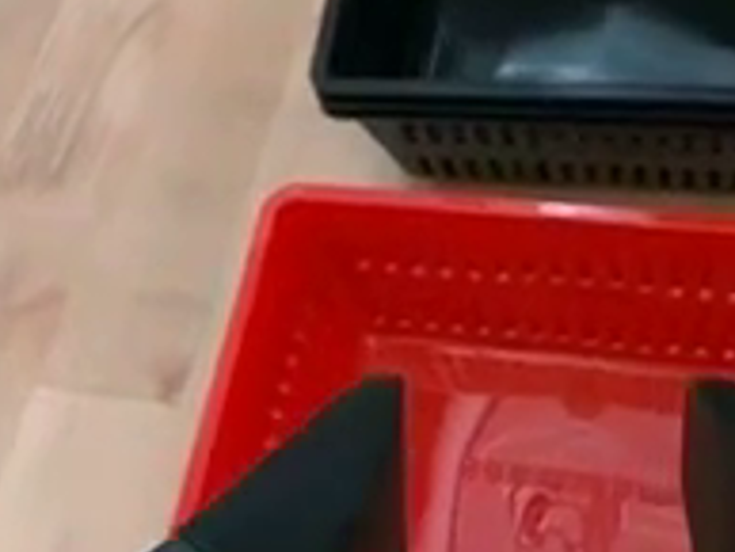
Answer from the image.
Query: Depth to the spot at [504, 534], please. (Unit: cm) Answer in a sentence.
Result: The spot at [504, 534] has a depth from the camera of 31.1cm.
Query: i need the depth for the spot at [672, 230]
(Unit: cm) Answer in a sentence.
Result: The spot at [672, 230] sits 27.3cm from the camera.
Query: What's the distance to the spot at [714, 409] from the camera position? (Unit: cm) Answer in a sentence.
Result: In camera coordinates, the spot at [714, 409] has a depth of 9.9cm.
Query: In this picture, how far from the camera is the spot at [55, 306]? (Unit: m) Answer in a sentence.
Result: From where the picture was taken, the spot at [55, 306] is about 0.381m away.
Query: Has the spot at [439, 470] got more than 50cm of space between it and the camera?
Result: No
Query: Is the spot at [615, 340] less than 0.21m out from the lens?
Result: No
